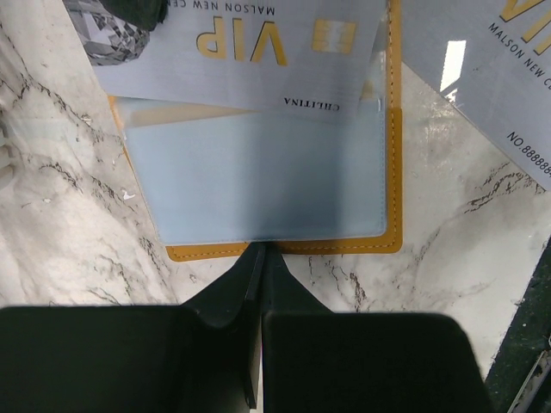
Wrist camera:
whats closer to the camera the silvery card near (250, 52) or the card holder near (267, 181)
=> the silvery card
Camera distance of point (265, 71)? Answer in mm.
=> 101mm
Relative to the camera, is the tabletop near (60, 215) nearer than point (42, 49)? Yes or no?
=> no
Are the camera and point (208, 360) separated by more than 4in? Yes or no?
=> no
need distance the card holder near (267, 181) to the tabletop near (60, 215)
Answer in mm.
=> 115mm
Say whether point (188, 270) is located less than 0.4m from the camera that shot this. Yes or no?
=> yes
